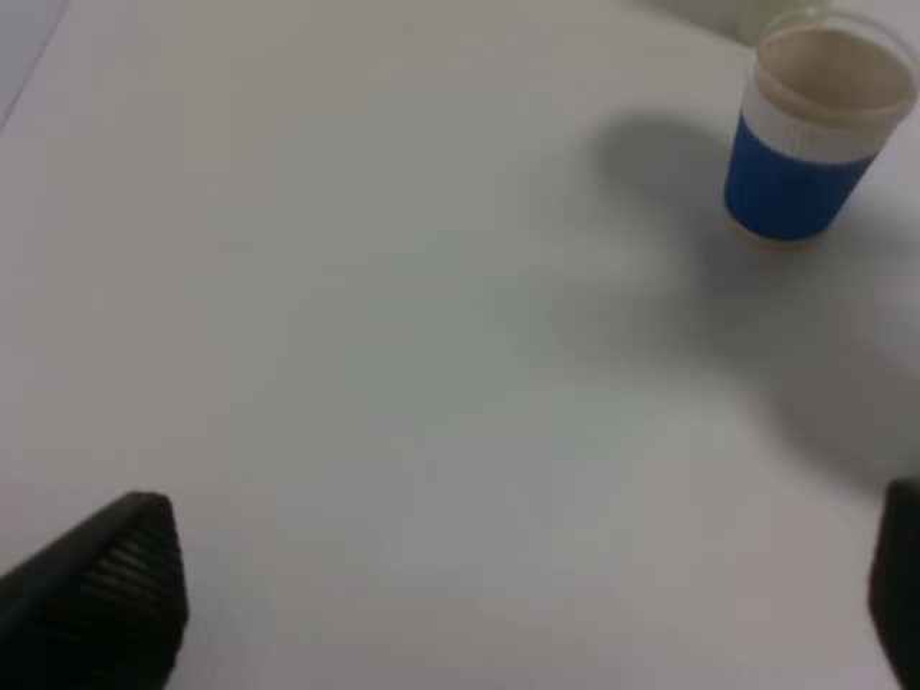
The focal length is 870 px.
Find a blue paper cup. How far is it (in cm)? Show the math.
Pixel: (831, 78)
Edges: (744, 95), (873, 159)
Apparent size = √((873 − 744)² + (159 − 95)²) = 144 px
Real size ≈ 7.1 cm
Distance = focal length × real size / apparent size = 870 × 7.1 / 144 = 42.9 cm
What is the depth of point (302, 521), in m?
0.388
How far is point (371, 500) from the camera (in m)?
0.394
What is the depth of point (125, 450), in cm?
41.2
